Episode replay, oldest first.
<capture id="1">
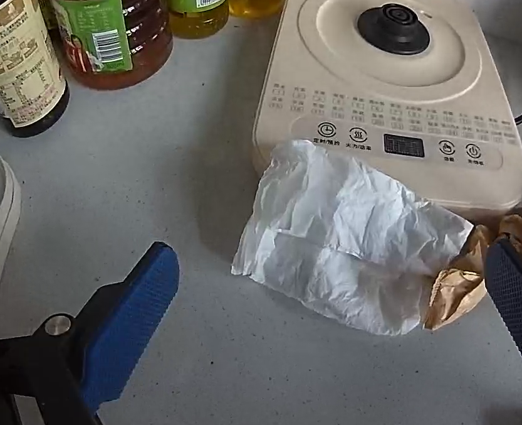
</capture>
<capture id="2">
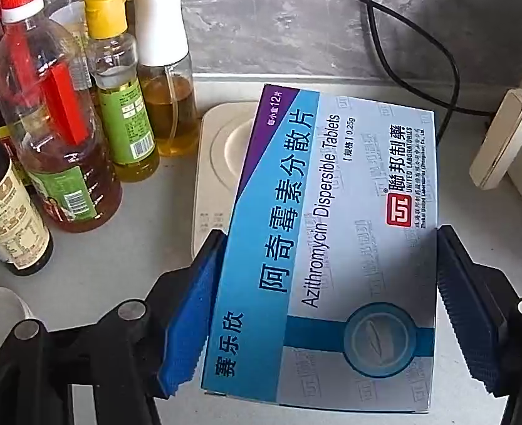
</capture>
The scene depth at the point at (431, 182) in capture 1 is 18.8 cm.
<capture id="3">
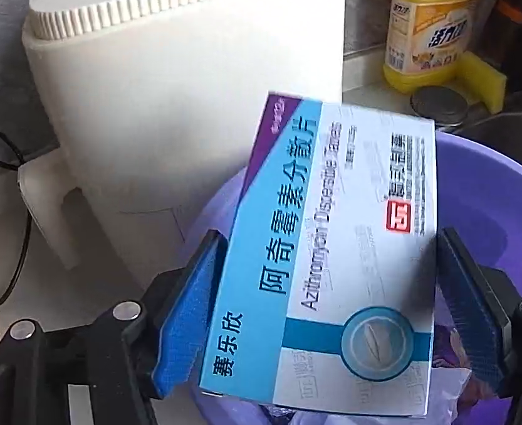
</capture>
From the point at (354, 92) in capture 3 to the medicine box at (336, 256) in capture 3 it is 44.0 cm.
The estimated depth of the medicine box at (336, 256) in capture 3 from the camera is 11.0 cm.
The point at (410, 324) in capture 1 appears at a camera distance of 17.4 cm.
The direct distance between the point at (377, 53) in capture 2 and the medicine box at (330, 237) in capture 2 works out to 33.0 cm.
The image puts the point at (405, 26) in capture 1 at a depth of 22.7 cm.
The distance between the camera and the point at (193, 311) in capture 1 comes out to 18.5 cm.
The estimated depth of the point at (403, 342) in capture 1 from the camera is 17.8 cm.
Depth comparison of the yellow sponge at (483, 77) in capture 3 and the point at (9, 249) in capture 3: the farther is the yellow sponge at (483, 77) in capture 3.
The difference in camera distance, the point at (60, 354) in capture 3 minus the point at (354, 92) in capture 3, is -42.1 cm.
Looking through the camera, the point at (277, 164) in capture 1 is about 17.1 cm away.
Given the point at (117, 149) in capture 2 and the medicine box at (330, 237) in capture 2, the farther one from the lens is the point at (117, 149) in capture 2.
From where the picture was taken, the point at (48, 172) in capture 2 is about 27.3 cm away.
